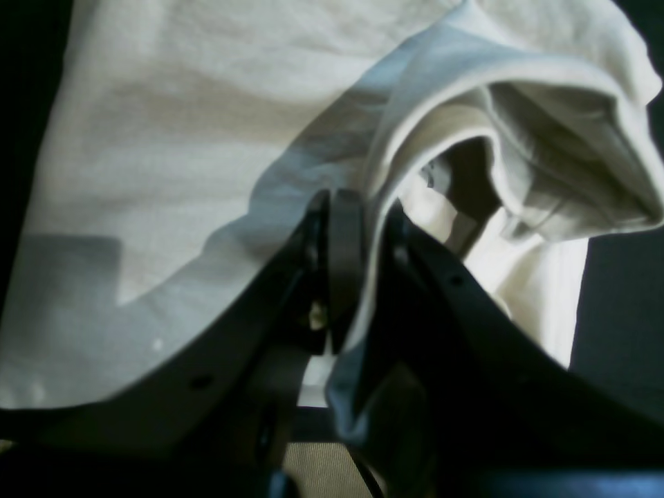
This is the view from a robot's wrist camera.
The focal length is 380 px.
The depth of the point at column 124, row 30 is 13.5 cm.
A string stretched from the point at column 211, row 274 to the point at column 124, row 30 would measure 9.1 cm.
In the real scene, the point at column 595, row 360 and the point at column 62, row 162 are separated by 35.3 cm, point to point.
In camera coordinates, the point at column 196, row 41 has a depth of 14.5 cm.
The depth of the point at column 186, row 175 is 15.2 cm.
